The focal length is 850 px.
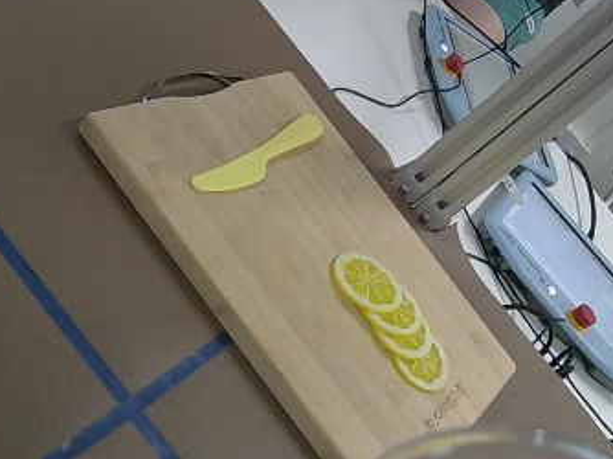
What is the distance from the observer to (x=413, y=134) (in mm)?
1103

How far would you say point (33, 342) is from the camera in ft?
1.557

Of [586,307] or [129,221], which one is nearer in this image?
[129,221]

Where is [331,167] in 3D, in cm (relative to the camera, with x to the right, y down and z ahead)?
(2.1, -5.2, 71.3)

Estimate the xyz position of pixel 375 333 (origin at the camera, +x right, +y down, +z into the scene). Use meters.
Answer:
(0.051, 0.076, 0.621)

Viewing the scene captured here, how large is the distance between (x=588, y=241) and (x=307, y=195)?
659 millimetres

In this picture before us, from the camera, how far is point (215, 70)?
72.0cm

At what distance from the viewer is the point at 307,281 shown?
61.1 centimetres

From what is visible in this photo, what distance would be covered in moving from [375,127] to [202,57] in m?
0.375

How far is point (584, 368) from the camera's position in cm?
103.3

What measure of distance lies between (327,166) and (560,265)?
512 mm

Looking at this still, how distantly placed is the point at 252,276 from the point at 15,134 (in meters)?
0.170

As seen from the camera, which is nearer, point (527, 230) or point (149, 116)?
point (149, 116)

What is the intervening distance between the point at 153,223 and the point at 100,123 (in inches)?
2.89

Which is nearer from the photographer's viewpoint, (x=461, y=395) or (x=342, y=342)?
(x=342, y=342)

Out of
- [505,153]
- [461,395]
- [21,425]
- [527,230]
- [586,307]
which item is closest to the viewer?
[21,425]

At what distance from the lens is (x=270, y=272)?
59.3 cm

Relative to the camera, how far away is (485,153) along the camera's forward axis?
0.725 metres

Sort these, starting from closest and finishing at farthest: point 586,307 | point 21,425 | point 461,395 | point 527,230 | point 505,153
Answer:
point 21,425, point 461,395, point 505,153, point 586,307, point 527,230

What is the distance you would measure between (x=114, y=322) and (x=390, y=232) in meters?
0.275

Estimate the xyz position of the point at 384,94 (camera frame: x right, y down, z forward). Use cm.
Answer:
(10.3, -17.8, 111.6)

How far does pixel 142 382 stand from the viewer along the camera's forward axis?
1.641 feet

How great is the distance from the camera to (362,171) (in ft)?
2.430
